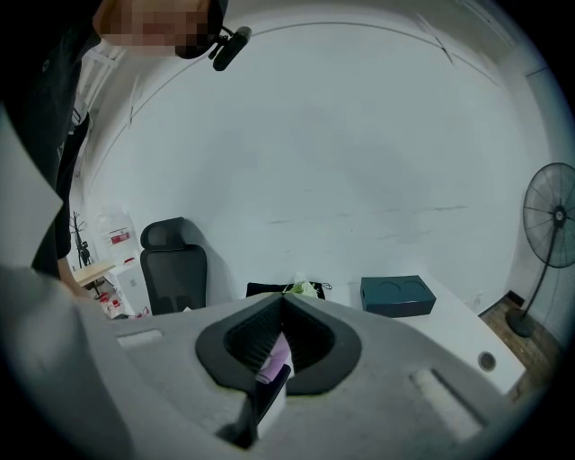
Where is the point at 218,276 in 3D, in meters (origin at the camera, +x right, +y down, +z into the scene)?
(-0.351, 0.268, 0.671)

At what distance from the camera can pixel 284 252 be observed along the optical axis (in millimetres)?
570

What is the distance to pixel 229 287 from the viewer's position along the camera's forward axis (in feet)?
2.207

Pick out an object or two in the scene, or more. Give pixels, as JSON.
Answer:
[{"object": "cloth", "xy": [272, 357]}]

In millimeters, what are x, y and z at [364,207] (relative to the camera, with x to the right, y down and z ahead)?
(308, -72, 470)

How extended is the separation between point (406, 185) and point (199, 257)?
3.099 feet

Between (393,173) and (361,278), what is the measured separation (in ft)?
1.410

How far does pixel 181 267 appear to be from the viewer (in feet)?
1.917

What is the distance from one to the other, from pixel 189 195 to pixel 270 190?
44.3 cm

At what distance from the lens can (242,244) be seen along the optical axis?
602 mm

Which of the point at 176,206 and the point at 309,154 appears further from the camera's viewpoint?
the point at 176,206

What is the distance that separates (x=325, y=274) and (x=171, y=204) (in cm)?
90.0

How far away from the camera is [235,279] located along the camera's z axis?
65.2 centimetres

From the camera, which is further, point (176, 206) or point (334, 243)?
point (176, 206)

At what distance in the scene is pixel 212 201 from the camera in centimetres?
58.7

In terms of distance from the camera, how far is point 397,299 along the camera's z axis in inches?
12.57

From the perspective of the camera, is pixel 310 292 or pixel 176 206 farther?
pixel 176 206

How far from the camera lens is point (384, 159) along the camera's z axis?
415 millimetres
